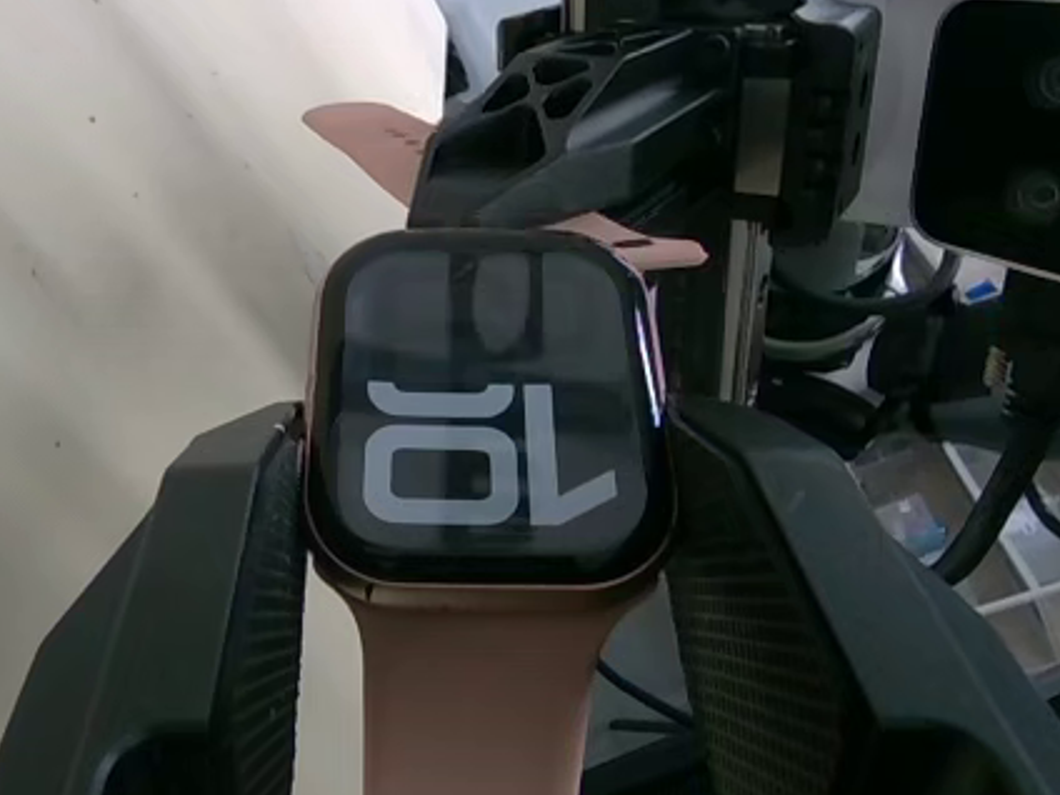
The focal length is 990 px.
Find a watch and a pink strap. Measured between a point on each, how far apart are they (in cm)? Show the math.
Watch: at (491, 493), depth: about 8.8 cm
Pink strap: at (473, 693), depth: about 9.3 cm
Difference across the image: about 2.0 cm
Depth difference = 9.3 - 8.8 = 0.5 cm
Straight-line distance = sqrt(difference across the image^2 + depth difference^2) = sqrt(2.0^2 + 0.5^2) = 2.1 cm
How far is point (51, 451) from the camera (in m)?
0.17
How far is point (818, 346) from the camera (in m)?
0.32
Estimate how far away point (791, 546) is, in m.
0.07
